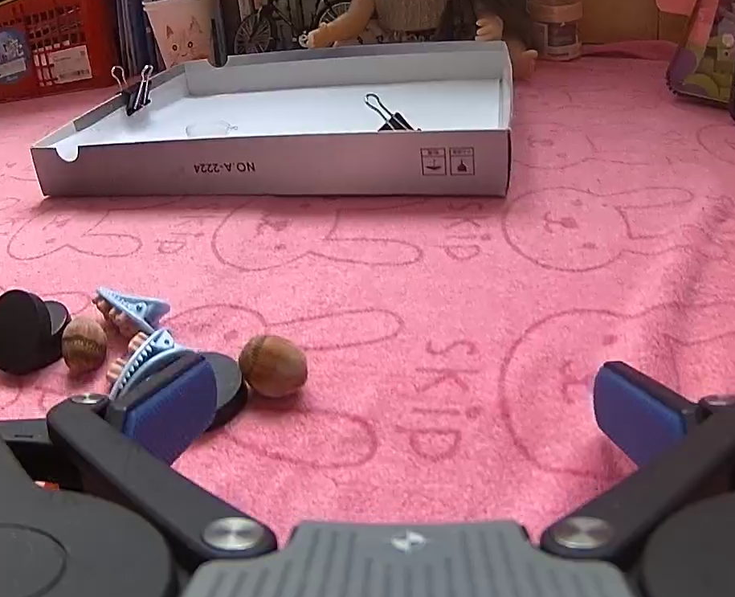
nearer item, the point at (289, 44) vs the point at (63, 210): the point at (63, 210)
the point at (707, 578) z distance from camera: 47 millimetres
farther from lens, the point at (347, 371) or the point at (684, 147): the point at (684, 147)
